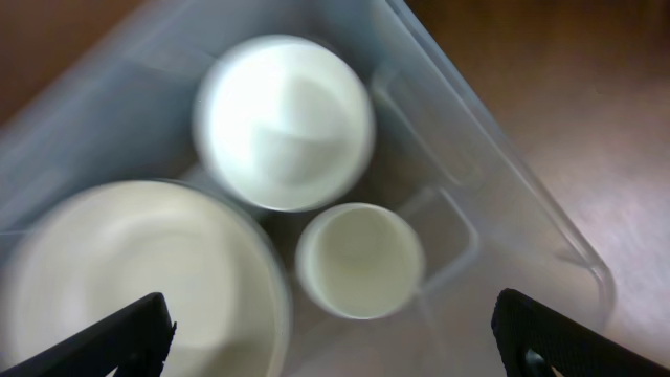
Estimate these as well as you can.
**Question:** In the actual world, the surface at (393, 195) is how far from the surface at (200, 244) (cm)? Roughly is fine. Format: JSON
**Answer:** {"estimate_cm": 18}

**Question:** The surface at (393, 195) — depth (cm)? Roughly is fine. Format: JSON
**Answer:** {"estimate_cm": 31}

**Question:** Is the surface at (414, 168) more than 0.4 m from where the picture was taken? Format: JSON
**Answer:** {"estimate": false}

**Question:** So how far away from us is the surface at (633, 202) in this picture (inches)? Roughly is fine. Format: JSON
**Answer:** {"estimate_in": 12}

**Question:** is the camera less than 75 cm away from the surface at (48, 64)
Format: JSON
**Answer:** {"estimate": true}

